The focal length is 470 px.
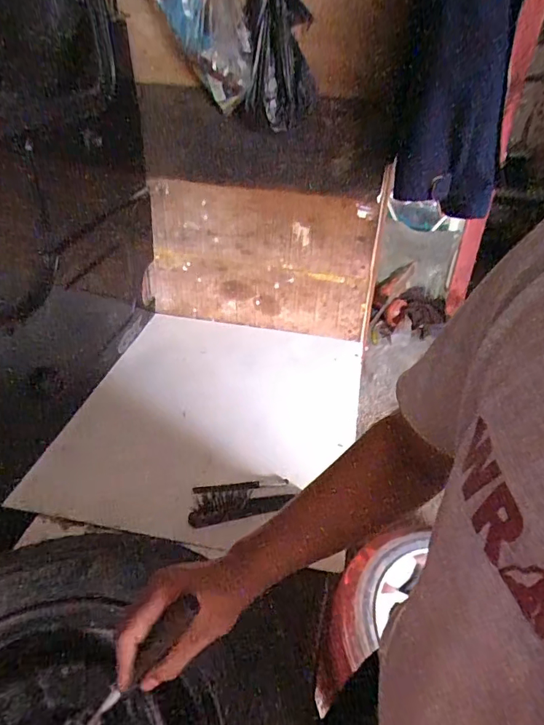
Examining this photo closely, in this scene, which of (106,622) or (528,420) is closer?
(528,420)

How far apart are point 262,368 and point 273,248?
0.966ft

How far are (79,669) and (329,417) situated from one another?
24.68 inches

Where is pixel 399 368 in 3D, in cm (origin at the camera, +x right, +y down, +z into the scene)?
(58.9, 2.7, 218.6)

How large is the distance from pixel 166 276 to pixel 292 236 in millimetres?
346

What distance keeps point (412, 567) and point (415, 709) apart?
1006mm

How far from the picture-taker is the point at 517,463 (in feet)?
0.750

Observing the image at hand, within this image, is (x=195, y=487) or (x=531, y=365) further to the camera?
(x=195, y=487)

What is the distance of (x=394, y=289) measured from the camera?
2416 mm

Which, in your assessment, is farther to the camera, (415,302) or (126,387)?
(415,302)

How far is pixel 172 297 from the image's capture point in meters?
1.239

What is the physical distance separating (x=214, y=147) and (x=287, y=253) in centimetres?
29.9

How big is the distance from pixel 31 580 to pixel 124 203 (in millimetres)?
759

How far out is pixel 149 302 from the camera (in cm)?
125.2

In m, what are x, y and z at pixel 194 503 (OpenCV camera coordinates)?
(-0.128, 0.232, 0.783)

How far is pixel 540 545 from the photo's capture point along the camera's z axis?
21.1 centimetres

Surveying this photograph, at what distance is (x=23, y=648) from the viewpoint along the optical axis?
505 millimetres

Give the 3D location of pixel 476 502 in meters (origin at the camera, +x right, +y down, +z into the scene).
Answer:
(0.110, 0.075, 0.254)

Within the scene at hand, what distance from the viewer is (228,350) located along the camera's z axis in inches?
45.95

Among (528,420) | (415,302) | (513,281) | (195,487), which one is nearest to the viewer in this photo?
(528,420)

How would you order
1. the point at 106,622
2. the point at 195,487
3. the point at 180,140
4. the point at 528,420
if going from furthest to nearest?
the point at 180,140
the point at 195,487
the point at 106,622
the point at 528,420

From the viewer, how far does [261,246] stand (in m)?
1.151

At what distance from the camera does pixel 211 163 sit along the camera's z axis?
1.168m
